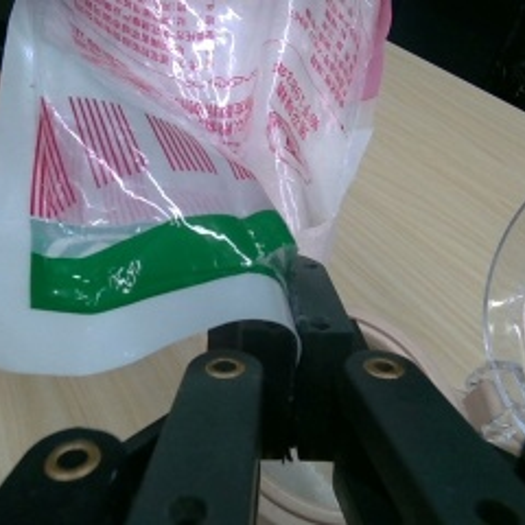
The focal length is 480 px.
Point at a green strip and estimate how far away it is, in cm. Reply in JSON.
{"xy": [195, 250], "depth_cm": 9.1}
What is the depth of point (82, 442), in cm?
6.1
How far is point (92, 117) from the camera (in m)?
0.094
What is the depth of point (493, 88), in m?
1.560
